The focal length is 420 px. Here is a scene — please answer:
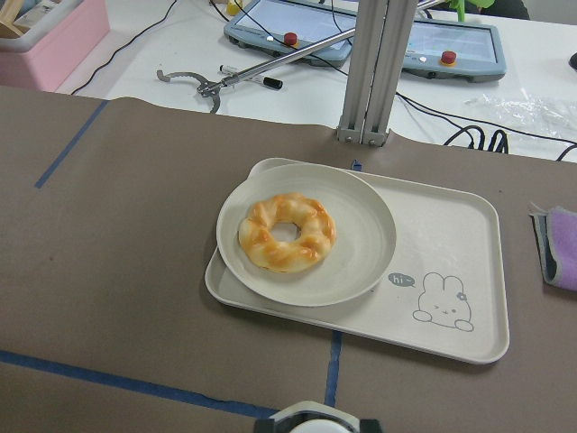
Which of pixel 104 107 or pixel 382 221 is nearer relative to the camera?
pixel 382 221

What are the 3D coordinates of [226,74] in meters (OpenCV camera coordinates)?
(-0.132, -0.307, 0.892)

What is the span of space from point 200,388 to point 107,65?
2.572 feet

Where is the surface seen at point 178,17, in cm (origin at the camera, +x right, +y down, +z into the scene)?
(-27.6, -50.6, 105.3)

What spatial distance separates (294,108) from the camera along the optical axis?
2.692 feet

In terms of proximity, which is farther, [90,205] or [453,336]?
[90,205]

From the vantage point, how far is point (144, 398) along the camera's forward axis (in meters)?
0.370

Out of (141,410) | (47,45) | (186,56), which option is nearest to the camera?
(141,410)

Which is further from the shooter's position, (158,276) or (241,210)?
(241,210)

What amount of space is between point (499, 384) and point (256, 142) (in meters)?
0.413

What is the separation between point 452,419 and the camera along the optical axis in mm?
365

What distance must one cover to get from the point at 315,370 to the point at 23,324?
288 mm

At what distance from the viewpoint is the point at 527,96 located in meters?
0.861

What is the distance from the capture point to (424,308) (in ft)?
1.413

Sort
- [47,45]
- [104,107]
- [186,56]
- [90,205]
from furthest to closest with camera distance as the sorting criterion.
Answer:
[186,56], [47,45], [104,107], [90,205]

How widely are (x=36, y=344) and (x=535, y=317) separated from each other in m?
0.495

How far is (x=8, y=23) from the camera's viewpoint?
72.4 cm

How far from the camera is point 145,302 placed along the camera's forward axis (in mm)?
430

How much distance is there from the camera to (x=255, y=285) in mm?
426

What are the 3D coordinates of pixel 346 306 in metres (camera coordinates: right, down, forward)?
(0.059, 0.089, 0.428)

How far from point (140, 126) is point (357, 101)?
0.314 meters

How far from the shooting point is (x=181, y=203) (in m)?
0.518

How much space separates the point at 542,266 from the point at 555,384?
13.5 centimetres
